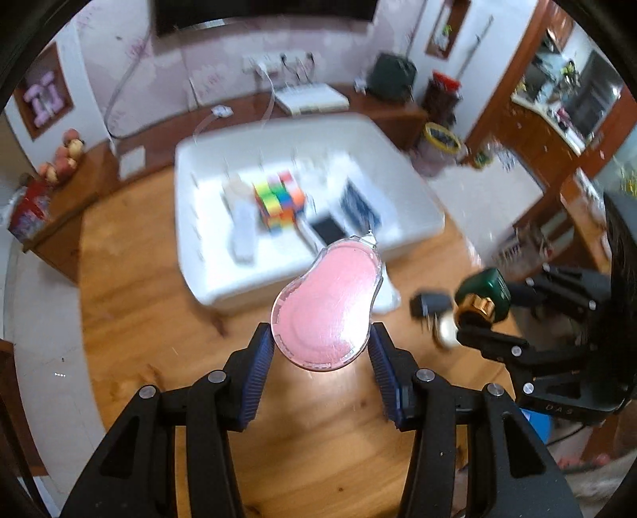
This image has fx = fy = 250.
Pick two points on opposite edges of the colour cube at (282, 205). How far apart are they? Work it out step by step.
True size ~ 6.9 cm
Edge pixels: (271, 177), (290, 225)
Apparent size = sqrt((290 - 271)**2 + (225 - 177)**2) = 52 px
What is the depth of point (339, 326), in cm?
11.5
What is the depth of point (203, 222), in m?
0.323
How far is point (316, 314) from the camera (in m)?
0.117
